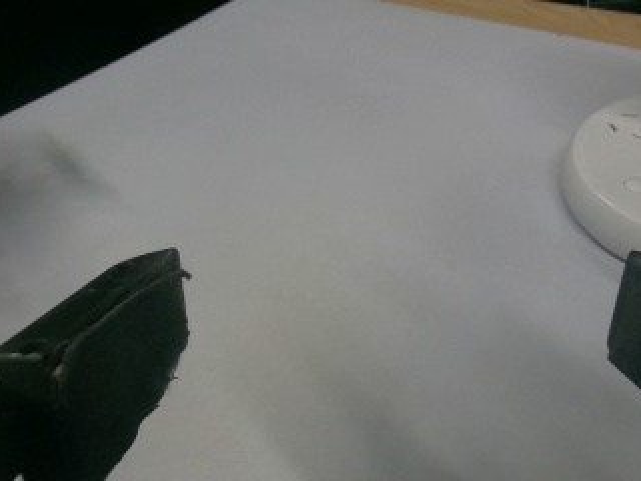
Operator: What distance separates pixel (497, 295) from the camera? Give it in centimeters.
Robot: 20.4 cm
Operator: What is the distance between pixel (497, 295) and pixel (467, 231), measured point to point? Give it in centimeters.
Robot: 4.4 cm
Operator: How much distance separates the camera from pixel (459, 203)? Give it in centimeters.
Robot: 24.9 cm
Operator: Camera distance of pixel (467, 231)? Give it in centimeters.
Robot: 23.4 cm
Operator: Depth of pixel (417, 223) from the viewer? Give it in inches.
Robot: 9.7 in
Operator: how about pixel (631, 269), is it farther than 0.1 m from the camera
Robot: no
